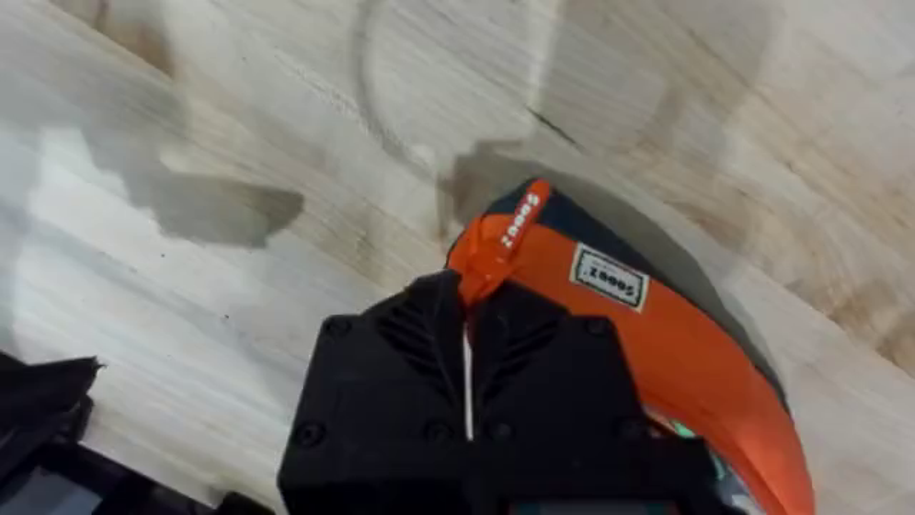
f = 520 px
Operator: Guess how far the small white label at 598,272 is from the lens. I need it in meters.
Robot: I'd say 0.217 m.
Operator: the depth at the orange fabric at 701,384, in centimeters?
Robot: Close to 21.7 cm.
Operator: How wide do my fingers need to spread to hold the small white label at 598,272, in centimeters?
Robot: About 1.5 cm.
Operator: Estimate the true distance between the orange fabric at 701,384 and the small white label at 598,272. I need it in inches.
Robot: Looks like 2.5 in.
